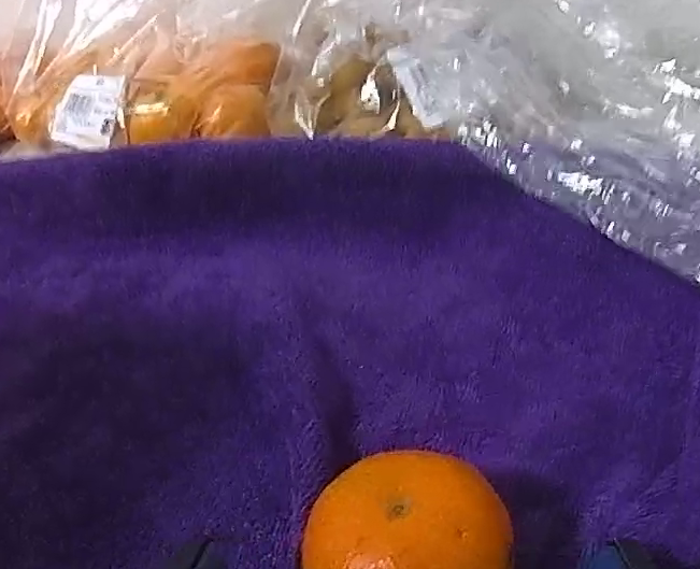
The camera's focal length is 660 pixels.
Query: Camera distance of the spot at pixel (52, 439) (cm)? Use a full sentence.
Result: Seen from the camera, the spot at pixel (52, 439) lies at a depth of 17.7 cm.
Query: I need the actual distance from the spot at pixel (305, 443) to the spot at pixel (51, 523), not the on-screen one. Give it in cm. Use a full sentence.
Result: The Euclidean distance from the spot at pixel (305, 443) to the spot at pixel (51, 523) measures 7.3 cm.
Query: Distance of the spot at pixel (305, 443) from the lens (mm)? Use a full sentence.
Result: The spot at pixel (305, 443) sits 158 mm from the camera.
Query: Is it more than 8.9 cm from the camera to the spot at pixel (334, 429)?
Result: yep
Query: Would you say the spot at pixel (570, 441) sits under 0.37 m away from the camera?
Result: yep
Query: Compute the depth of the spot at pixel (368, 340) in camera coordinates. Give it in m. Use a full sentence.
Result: Seen from the camera, the spot at pixel (368, 340) lies at a depth of 0.184 m.
